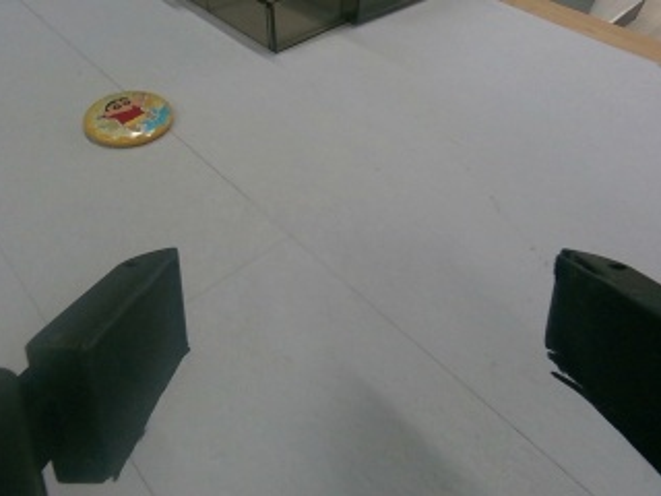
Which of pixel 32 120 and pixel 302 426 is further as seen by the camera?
pixel 32 120

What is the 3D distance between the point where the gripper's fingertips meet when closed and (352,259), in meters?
0.073

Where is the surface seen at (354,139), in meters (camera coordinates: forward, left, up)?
(0.237, -0.013, 0.057)

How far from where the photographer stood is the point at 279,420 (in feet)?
0.468

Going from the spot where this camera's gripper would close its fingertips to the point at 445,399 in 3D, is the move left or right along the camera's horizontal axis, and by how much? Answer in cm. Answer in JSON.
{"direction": "right", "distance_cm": 3.1}

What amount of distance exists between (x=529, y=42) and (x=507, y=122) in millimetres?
111

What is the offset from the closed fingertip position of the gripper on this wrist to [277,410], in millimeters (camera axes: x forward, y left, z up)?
(32, 25, -46)

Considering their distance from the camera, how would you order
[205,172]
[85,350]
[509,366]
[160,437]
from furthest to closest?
[205,172] → [509,366] → [160,437] → [85,350]

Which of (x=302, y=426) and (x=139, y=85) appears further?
(x=139, y=85)

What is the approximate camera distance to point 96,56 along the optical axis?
277 millimetres

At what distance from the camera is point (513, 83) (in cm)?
28.4

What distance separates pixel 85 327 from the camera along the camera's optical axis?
0.218ft

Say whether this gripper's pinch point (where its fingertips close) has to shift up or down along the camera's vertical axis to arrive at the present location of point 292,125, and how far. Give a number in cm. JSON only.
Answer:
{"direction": "up", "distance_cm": 7.3}

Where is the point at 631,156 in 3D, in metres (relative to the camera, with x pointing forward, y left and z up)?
(0.242, -0.162, 0.050)

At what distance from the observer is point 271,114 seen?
9.73 inches

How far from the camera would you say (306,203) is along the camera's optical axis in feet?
0.671

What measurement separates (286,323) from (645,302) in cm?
11.6

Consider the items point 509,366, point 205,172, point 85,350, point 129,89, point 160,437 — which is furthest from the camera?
point 129,89

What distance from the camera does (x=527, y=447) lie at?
142 mm

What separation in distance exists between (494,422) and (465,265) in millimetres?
64

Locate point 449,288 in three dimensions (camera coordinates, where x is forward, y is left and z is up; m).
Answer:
(0.179, -0.047, -0.016)

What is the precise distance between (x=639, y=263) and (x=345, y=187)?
0.133 meters

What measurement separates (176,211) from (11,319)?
73 millimetres

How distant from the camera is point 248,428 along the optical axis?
5.53 inches

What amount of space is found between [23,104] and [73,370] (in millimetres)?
240

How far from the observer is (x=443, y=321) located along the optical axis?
0.170 m
